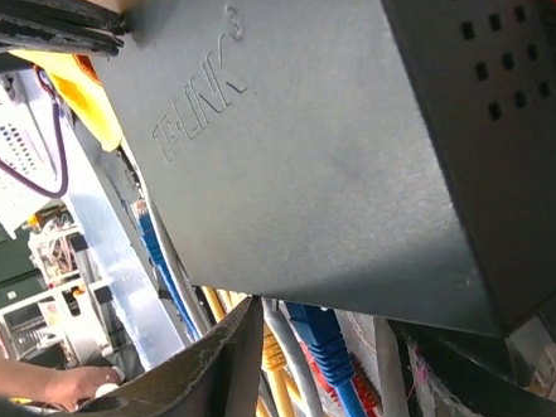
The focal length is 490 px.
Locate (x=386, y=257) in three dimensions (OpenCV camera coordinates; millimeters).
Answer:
(16, 7, 73)

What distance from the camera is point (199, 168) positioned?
12.9cm

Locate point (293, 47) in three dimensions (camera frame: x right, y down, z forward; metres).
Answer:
(0.002, -0.023, 0.072)

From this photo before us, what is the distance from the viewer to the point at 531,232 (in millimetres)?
61

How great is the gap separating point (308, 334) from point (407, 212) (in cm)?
8.2

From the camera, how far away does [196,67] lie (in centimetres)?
10.6

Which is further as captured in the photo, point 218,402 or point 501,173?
point 218,402

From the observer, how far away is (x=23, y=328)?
3.597 meters

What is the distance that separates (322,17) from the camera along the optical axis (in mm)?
64

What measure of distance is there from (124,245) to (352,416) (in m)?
0.429

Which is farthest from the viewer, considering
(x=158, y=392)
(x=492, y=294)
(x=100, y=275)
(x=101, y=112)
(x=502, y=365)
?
(x=100, y=275)

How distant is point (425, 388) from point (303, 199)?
1.54 inches

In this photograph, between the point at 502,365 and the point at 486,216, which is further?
the point at 502,365

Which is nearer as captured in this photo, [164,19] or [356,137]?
[356,137]

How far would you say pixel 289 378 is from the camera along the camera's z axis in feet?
0.602

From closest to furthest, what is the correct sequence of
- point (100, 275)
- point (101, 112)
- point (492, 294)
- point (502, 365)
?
1. point (492, 294)
2. point (502, 365)
3. point (101, 112)
4. point (100, 275)

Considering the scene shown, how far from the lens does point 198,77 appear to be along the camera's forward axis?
0.106 metres

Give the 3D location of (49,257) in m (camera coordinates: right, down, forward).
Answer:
(-1.858, 0.410, 4.190)

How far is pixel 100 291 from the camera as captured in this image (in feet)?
2.866

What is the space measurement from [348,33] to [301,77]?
0.013m

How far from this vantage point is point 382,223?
0.070m
